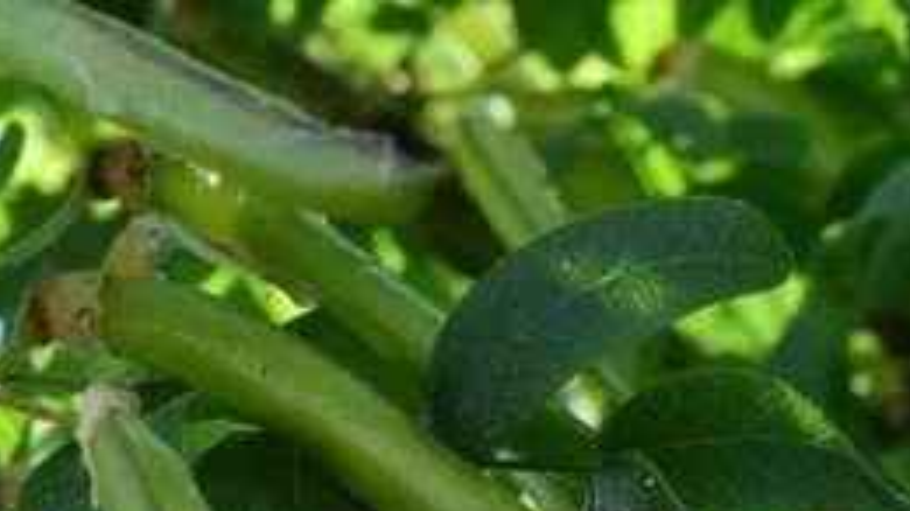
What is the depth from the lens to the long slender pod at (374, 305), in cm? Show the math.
Edge pixels: (109, 143), (597, 452)
Actual size parallel to the image plane ≈ 2.8 cm
Size in the image = √((597 − 109)² + (452 − 143)²) = 578 px
Focal length ≈ 5040 px
Distance = focal length × actual size ÷ size in the image = 5040 × 2.8 ÷ 578 = 24.4 cm
